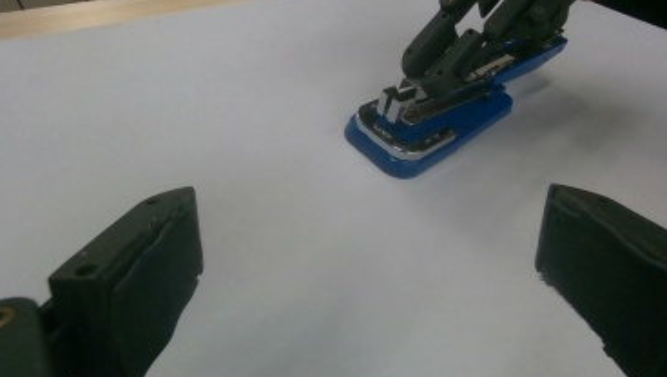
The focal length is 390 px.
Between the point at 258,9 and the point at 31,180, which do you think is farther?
the point at 258,9

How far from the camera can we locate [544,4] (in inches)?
7.96

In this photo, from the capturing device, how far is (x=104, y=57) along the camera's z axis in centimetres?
28.2

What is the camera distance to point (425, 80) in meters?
0.220

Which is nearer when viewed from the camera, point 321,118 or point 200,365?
point 200,365

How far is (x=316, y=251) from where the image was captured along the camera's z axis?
7.63 inches

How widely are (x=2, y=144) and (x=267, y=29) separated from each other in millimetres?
214

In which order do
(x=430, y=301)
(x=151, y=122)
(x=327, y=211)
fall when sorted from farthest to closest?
(x=151, y=122) → (x=327, y=211) → (x=430, y=301)

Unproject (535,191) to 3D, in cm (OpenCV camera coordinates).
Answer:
(12.6, 0.2, 24.5)

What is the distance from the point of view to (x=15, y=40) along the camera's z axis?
0.919 feet

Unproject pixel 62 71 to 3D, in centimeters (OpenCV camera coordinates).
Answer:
(-18.5, -8.0, 26.3)

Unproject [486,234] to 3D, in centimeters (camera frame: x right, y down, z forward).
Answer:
(8.3, 2.5, 21.5)

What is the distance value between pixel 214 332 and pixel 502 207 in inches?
6.71

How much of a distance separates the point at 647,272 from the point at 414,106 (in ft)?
0.585

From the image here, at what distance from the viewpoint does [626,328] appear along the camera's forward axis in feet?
0.235

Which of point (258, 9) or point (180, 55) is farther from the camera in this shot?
point (258, 9)

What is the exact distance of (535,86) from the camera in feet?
1.115

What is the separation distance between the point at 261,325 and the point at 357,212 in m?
0.078

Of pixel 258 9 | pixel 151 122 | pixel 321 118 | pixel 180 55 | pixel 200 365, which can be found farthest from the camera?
pixel 258 9

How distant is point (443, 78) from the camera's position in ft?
0.703

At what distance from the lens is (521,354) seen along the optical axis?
17.1 centimetres

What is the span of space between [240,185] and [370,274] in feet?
0.280

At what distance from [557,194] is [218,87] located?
9.45 inches
